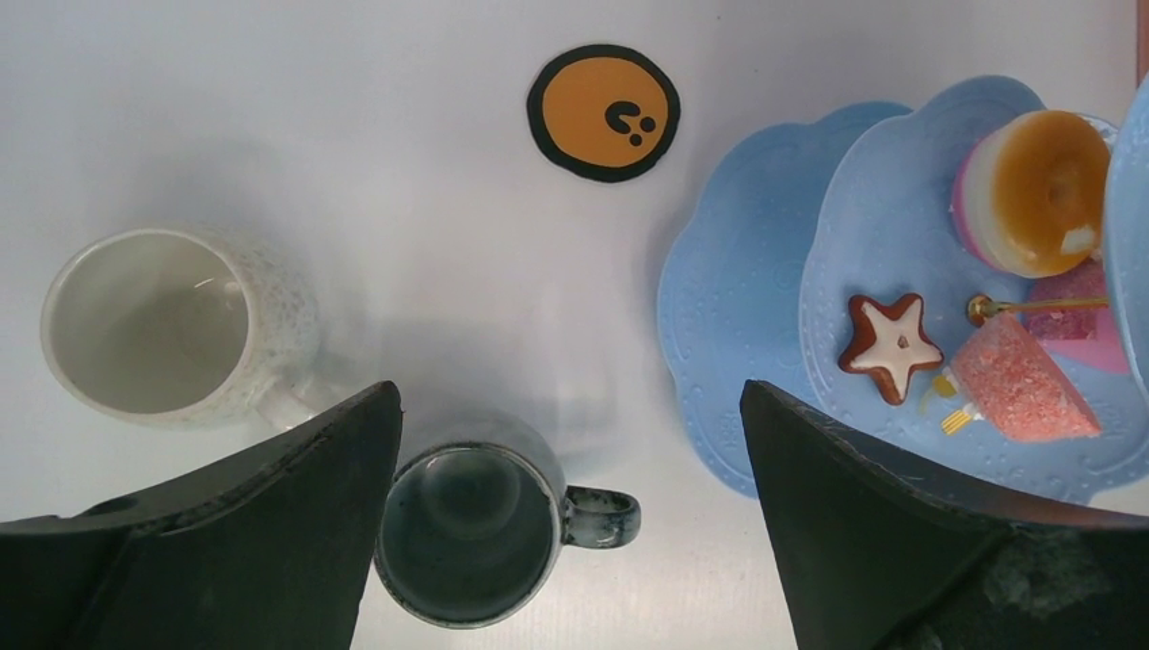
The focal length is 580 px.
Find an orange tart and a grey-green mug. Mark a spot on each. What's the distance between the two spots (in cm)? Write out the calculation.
Orange tart: pixel (1037, 190), depth ≈ 23.4 cm
Grey-green mug: pixel (468, 535), depth ≈ 32.0 cm
Offset across the image ≈ 30.0 cm
Depth offset = 32.0 − 23.4 = 8.6 cm
Straight-line distance = √(offset across the image² + depth offset²) = √(30.0² + 8.6²) = 31.2 cm
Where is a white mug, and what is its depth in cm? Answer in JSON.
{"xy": [149, 321], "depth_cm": 27.8}
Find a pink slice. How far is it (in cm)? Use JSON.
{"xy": [1023, 386], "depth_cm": 22.0}
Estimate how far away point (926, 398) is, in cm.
25.5
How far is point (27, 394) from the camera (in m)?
0.295
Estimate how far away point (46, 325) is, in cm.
22.1
